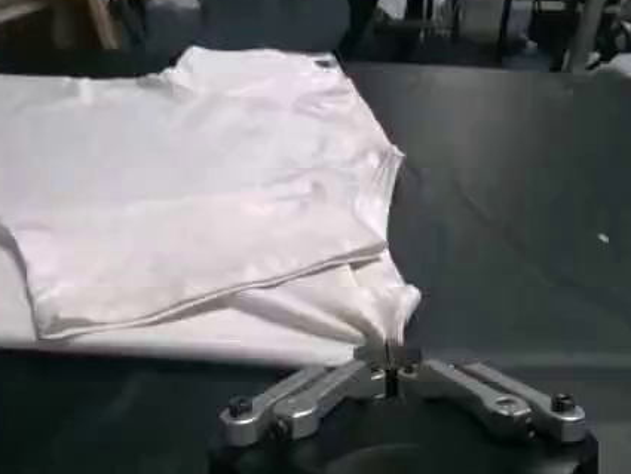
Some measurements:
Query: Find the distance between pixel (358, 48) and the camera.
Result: around 155.1 cm
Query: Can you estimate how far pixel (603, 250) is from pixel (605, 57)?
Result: around 175.5 cm
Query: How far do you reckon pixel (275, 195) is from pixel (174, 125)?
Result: around 16.2 cm
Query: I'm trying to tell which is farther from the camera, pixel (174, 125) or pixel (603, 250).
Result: pixel (174, 125)
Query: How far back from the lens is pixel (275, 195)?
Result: around 32.1 cm
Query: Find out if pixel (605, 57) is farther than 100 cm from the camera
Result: yes
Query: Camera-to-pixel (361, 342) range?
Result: around 21.9 cm
